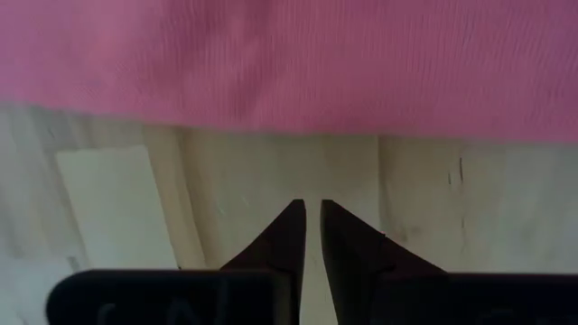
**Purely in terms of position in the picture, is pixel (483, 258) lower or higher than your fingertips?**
Pixel (483, 258) is lower in the picture.

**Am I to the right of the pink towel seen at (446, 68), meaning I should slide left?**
No

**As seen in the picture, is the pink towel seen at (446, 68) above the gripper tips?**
Yes.

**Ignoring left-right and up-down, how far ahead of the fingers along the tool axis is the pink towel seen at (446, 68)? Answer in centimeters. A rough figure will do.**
It's 1 centimeter.

